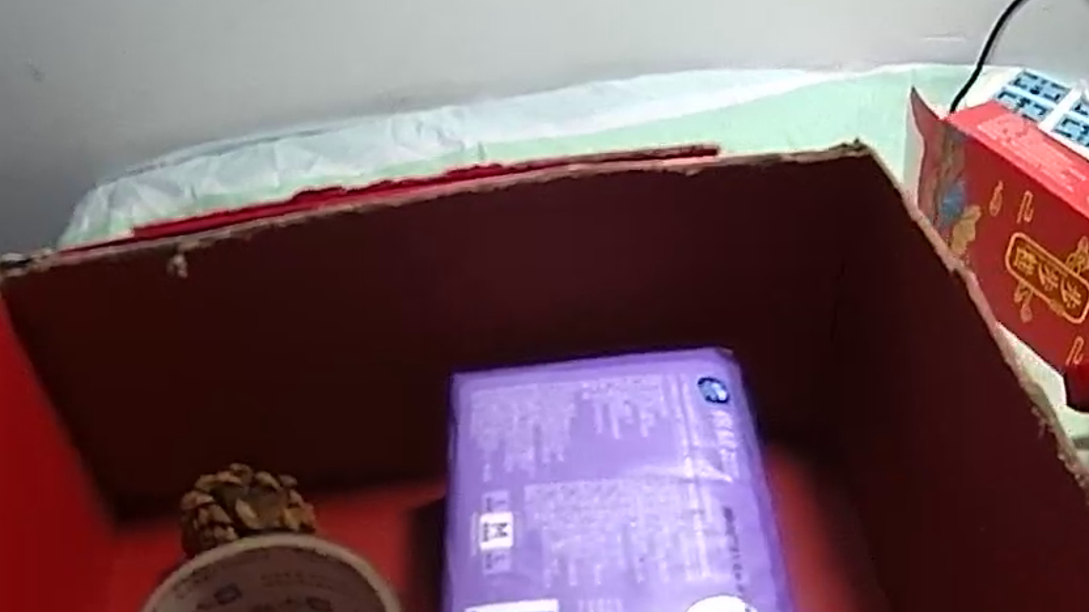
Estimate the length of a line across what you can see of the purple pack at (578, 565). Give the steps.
True size ≈ 9.2 cm
Edge pixels: (444, 582), (777, 542)
Size in the image = √((777 - 444)² + (582 - 542)²) = 335 px
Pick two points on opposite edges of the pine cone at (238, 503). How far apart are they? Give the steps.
True size ≈ 4.1 cm
Edge pixels: (181, 515), (299, 492)
Size in the image = √((299 - 181)² + (515 - 492)²) = 120 px
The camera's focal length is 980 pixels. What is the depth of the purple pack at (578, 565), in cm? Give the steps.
Depth = focal length × true size / size in the image = 980 × 9.2 / 335 = 26.9 cm
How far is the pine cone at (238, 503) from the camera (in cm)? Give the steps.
Depth = focal length × true size / size in the image = 980 × 4.1 / 120 = 33.5 cm
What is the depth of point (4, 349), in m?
0.28
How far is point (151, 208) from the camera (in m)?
0.52
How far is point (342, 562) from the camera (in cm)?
27.6
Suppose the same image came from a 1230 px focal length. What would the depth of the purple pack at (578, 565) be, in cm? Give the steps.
Depth = focal length × true size / size in the image = 1230 × 9.2 / 335 = 33.8 cm
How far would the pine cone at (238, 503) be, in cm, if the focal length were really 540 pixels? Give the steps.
Depth = focal length × true size / size in the image = 540 × 4.1 / 120 = 18.4 cm
